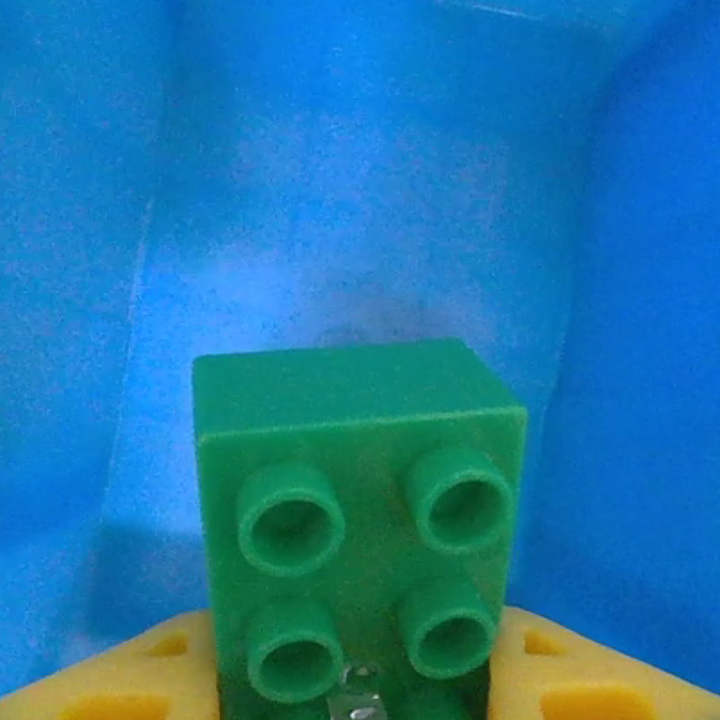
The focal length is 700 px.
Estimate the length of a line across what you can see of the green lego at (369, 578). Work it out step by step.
Real span ≈ 3.1 cm
Endpoints: (209, 589), (507, 569)
Span in pixels = √((507 − 209)² + (589 − 569)²) = 299 px
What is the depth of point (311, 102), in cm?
20.6
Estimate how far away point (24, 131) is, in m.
0.125
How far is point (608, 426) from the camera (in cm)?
17.0
